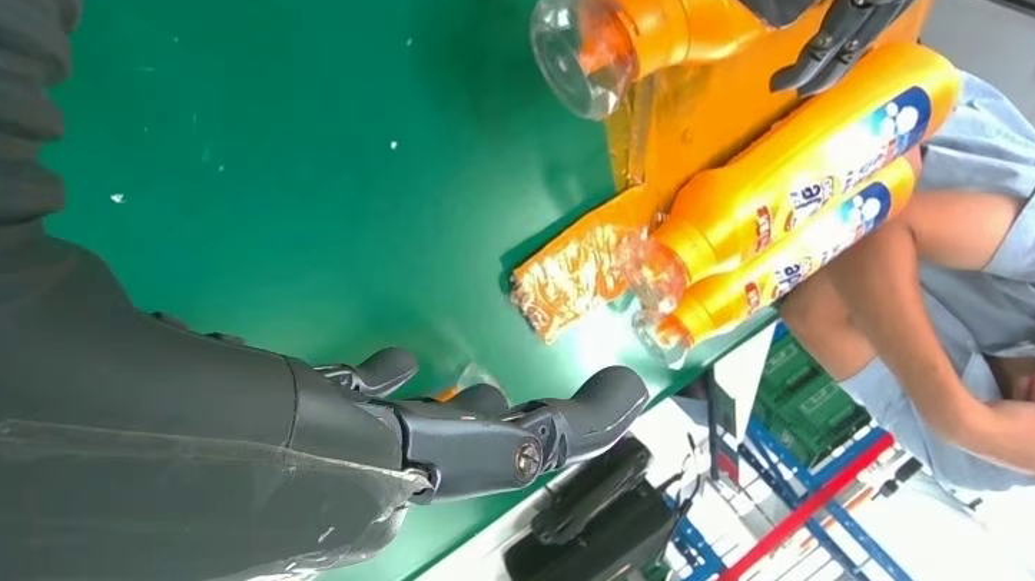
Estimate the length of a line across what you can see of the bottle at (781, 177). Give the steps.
Physical size ≈ 29.5 cm
Endpoints: (629, 283), (947, 62)
Apparent size = sqrt((947 - 629)^2 + (283 - 62)^2) = 387 px
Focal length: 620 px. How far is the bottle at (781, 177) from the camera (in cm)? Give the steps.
Distance from the camera = focal length * physical size / apparent size = 620 * 29.5 / 387 = 47.3 cm
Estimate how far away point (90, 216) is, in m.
0.272
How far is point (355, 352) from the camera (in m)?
0.423
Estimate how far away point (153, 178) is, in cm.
27.6
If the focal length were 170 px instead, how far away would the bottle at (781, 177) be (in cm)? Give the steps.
Distance from the camera = focal length * physical size / apparent size = 170 * 29.5 / 387 = 13.0 cm
